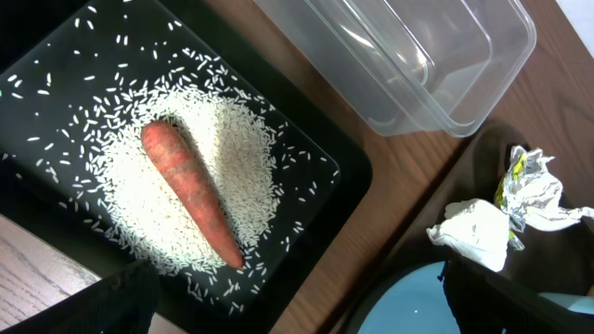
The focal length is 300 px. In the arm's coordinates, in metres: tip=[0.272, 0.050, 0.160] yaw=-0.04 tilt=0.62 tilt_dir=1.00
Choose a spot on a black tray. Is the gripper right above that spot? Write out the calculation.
Black tray: pixel (32, 195)
Where the gripper would land: (229, 220)
Offset right in the image ≈ -0.136 m
Offset up in the image ≈ 0.020 m
Image right, in the arm's axes = (cos(yaw), sin(yaw)) = (cos(-0.04), sin(-0.04)) = (0.999, -0.040)
Image up, in the arm's axes = (-sin(yaw), cos(yaw)) = (0.040, 0.999)
Move = offset right × image right + offset up × image up = -0.136 × (0.999, -0.040) + 0.020 × (0.040, 0.999) = (-0.135, 0.025) m
Goal = tip + move = (0.272, 0.050) + (-0.135, 0.025) = (0.137, 0.075) m
Length of the move = √((-0.135)² + 0.025²) = 0.137 m
Lined up (within 0.02 m)? 0.137 ≥ 0.02, so no
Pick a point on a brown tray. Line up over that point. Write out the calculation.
Brown tray: pixel (551, 268)
Where the gripper would land: (229, 220)
Offset right in the image ≈ 0.401 m
Offset up in the image ≈ -0.071 m
Image right, in the arm's axes = (cos(yaw), sin(yaw)) = (cos(-0.04), sin(-0.04)) = (0.999, -0.040)
Image up, in the arm's axes = (-sin(yaw), cos(yaw)) = (0.040, 0.999)
Move = offset right × image right + offset up × image up = 0.401 × (0.999, -0.040) + (-0.071) × (0.040, 0.999) = (0.398, -0.087) m
Goal = tip + move = (0.272, 0.050) + (0.398, -0.087) = (0.670, -0.037) m
Length of the move = √(0.398² + (-0.087)²) = 0.407 m
Lined up to begin with (within 0.02 m)? 0.407 ≥ 0.02, so no
